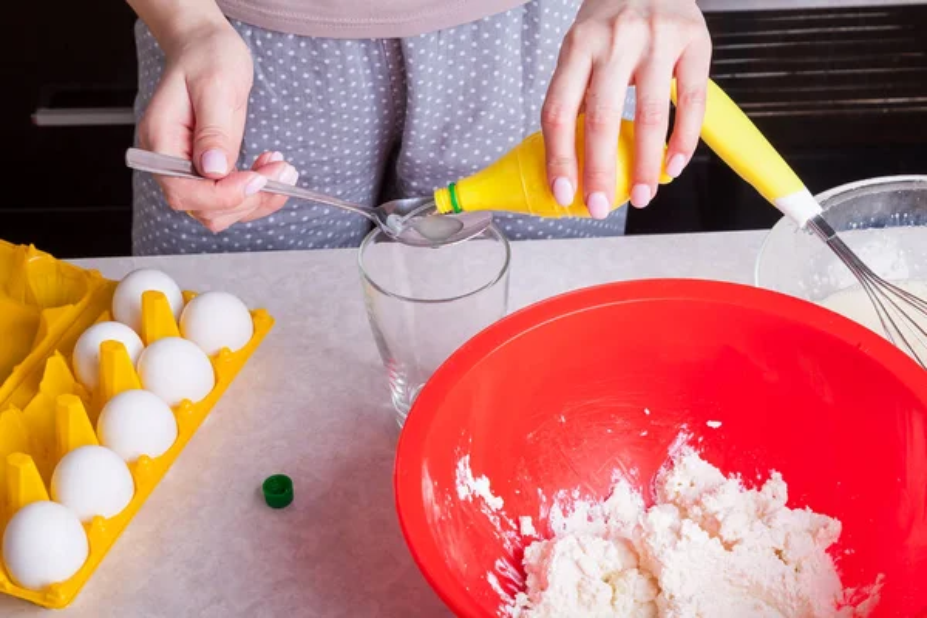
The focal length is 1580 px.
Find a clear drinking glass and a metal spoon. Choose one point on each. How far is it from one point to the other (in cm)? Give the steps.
Clear drinking glass: pixel (430, 303), depth ≈ 85.5 cm
Metal spoon: pixel (385, 217), depth ≈ 90.0 cm
Offset across the image ≈ 5.6 cm
Depth offset = 90.0 - 85.5 = 4.5 cm
Total distance = √(offset across the image² + depth offset²) = √(5.6² + 4.5²) = 7.2 cm
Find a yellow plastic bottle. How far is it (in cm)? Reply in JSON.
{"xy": [533, 183], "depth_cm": 82.0}
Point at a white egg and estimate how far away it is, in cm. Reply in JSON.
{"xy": [93, 482], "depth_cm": 84.1}
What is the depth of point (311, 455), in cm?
90.4
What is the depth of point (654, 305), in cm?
84.7
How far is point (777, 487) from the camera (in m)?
0.84
